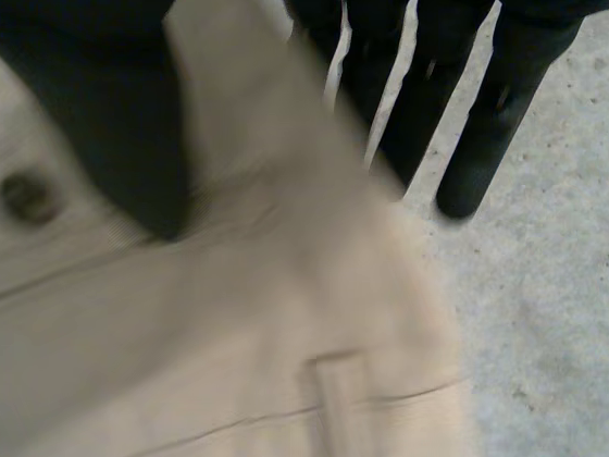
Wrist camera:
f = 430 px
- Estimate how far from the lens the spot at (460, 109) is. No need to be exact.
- 55 cm
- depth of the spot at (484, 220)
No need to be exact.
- 53 cm
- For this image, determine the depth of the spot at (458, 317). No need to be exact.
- 54 cm
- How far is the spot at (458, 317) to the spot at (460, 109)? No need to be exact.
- 27 cm
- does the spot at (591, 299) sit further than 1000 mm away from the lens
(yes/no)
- no
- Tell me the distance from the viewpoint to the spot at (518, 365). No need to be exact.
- 50 cm
